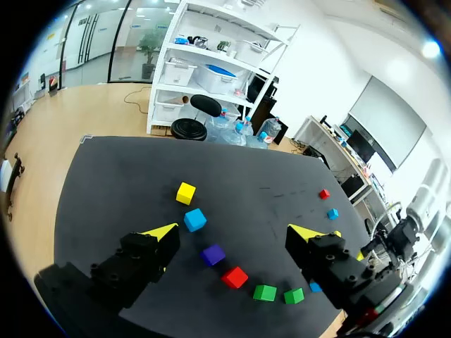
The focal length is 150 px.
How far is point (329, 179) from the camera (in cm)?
71.2
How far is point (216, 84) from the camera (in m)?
1.210
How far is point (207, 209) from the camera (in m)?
0.306
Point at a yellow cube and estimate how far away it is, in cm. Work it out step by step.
Pixel: (184, 192)
Edge pixels: (181, 203), (189, 184)
Apparent span = sqrt((189 - 181)^2 + (203 - 184)^2) = 21 px
Physical span: about 4.1 cm
Depth = focal length * physical span / apparent span = 150 * 4.1 / 21 = 29.3 cm
